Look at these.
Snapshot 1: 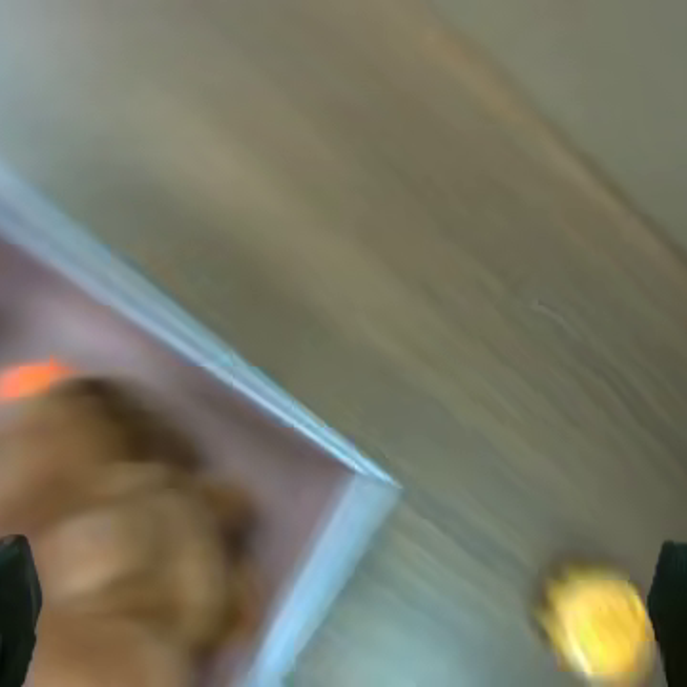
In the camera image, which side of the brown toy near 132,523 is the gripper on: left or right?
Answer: right
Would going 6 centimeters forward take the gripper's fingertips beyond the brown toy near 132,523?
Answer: nope
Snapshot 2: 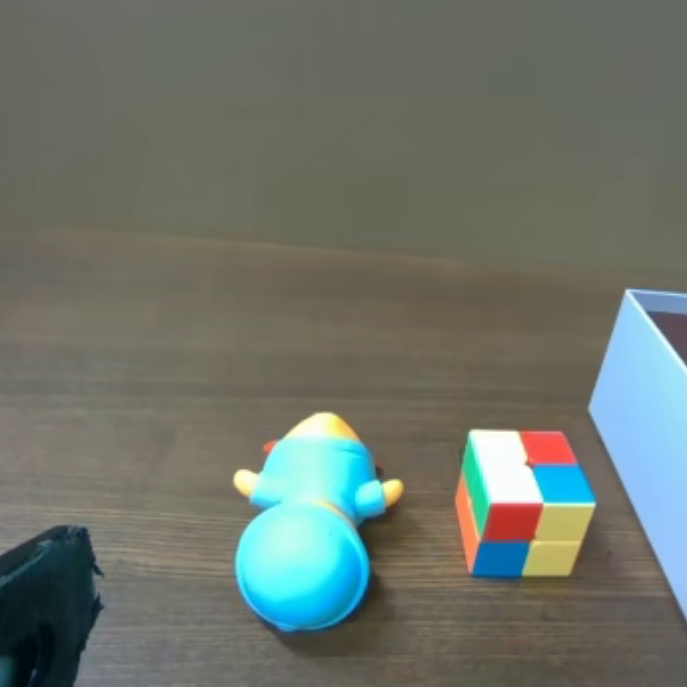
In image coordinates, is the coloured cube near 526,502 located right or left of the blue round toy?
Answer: right
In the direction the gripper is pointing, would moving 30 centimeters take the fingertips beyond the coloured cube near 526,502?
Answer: yep
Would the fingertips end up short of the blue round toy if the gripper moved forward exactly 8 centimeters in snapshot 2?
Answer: yep
